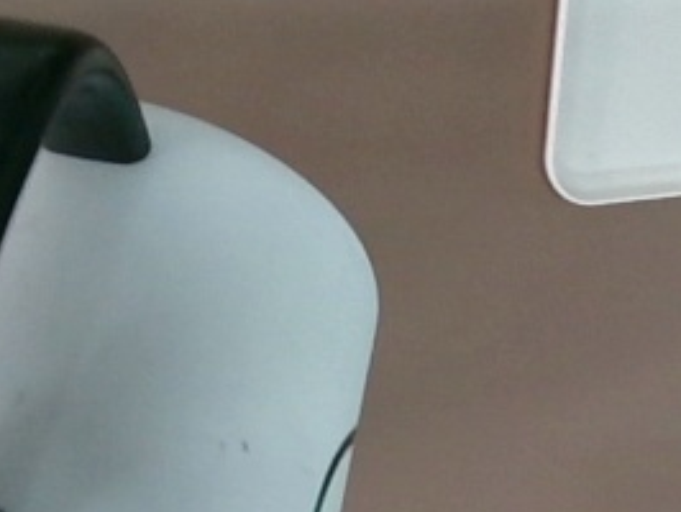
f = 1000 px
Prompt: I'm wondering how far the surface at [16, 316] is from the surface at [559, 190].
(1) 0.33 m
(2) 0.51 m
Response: 2

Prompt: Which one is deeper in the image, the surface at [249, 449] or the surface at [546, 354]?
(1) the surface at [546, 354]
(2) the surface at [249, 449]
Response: 1

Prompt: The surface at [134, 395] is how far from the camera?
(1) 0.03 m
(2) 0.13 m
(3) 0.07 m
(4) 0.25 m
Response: 2

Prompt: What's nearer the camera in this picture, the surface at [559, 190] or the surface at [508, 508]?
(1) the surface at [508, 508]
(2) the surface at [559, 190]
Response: 2

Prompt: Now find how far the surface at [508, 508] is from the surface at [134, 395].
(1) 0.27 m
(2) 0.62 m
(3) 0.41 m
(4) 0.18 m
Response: 2

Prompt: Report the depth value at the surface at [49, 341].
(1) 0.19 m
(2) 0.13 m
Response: 2

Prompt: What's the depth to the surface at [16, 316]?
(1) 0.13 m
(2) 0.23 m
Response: 1

